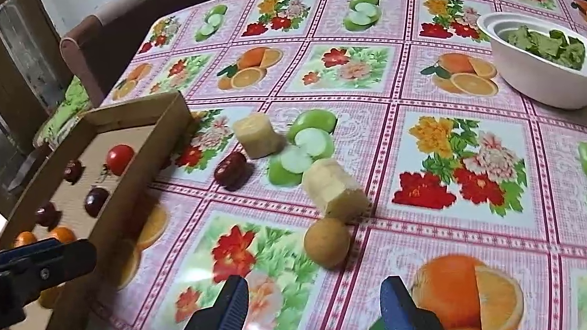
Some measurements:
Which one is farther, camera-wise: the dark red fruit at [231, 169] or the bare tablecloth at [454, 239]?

The dark red fruit

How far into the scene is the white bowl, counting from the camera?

17.6 centimetres

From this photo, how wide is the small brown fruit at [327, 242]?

2.5 centimetres

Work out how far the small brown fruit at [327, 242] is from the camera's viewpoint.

16.2 centimetres

